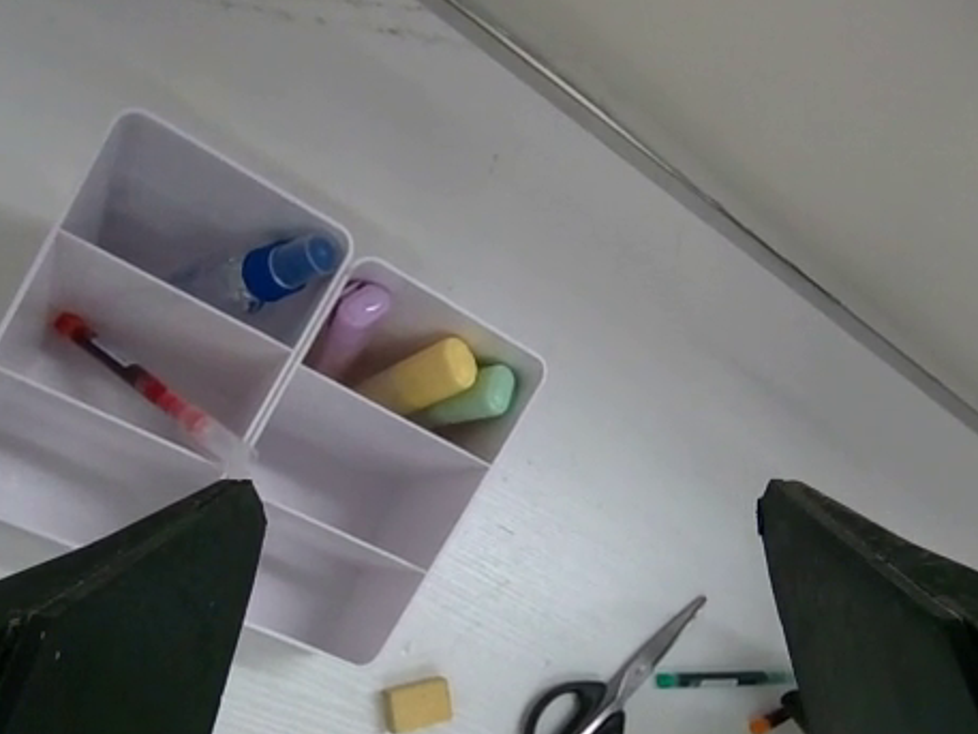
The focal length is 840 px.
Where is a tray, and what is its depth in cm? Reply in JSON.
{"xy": [7, 450], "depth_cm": 36.9}
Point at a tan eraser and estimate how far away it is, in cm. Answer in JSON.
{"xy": [418, 705], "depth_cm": 43.7}
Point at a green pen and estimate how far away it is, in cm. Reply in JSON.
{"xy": [720, 679], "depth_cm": 54.1}
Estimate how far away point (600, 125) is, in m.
0.58
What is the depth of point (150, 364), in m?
0.39
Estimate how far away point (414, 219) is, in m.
0.50
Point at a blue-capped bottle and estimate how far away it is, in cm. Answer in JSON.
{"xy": [272, 270], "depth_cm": 33.9}
